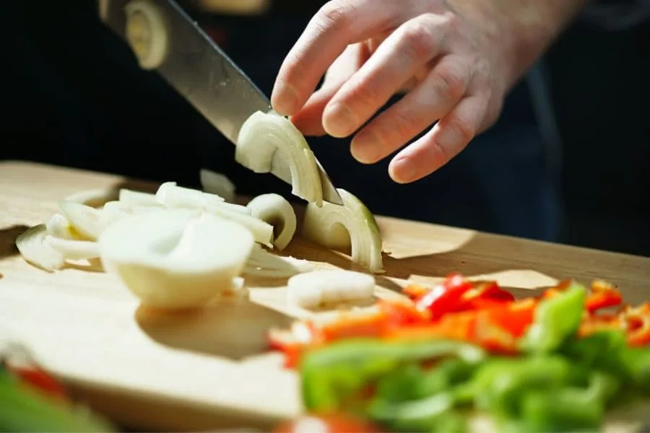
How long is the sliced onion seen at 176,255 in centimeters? 6.6
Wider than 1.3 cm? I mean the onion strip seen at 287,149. yes
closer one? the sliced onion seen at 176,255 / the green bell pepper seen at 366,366 green bell pepper
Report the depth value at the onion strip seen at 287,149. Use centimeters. 67.5
